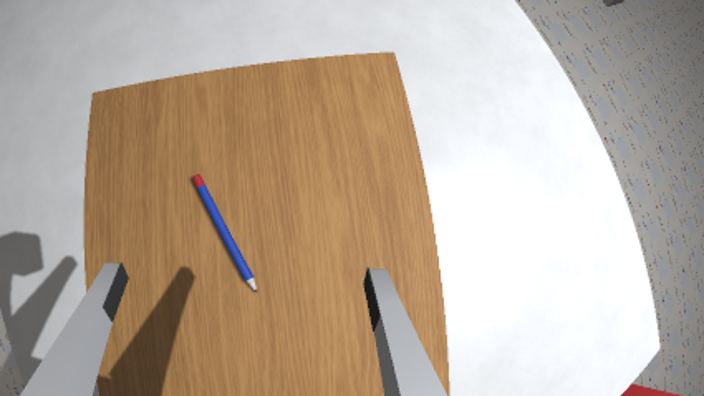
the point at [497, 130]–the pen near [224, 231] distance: 296 millimetres.
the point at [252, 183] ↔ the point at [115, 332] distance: 201 millimetres.
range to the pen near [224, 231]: 287 millimetres.
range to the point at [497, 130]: 355 millimetres.
